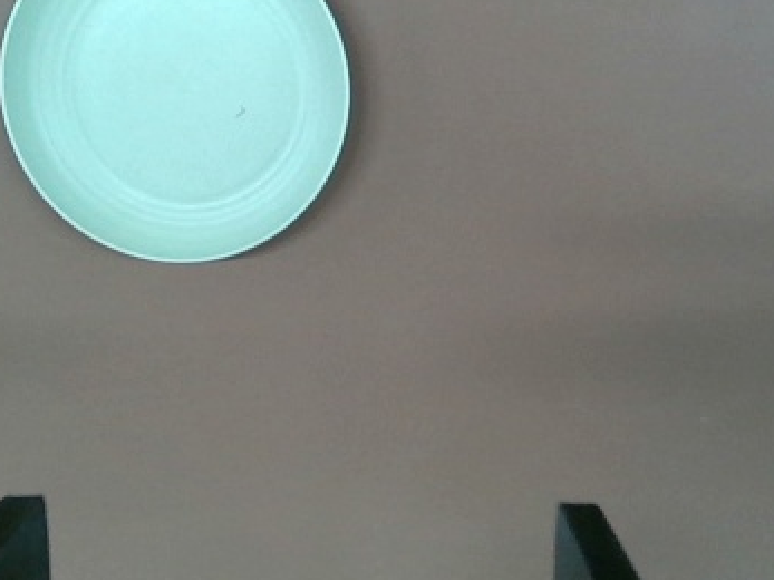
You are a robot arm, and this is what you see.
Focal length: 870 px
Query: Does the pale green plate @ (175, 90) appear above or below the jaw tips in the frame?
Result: above
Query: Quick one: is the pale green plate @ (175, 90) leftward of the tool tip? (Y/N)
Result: Y
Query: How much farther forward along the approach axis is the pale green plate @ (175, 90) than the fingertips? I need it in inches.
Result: 17
